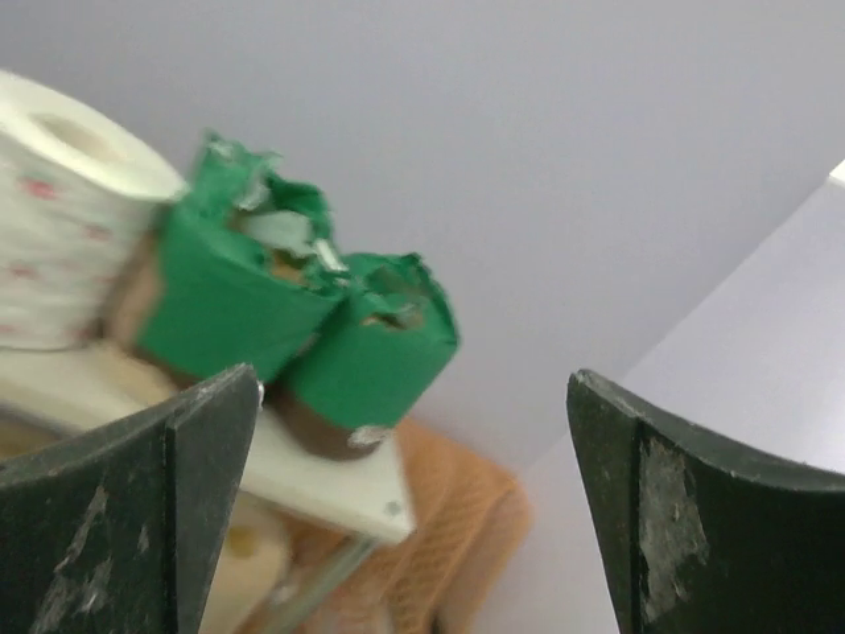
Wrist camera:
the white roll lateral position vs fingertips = 0.166 m left
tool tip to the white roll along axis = 0.124 m
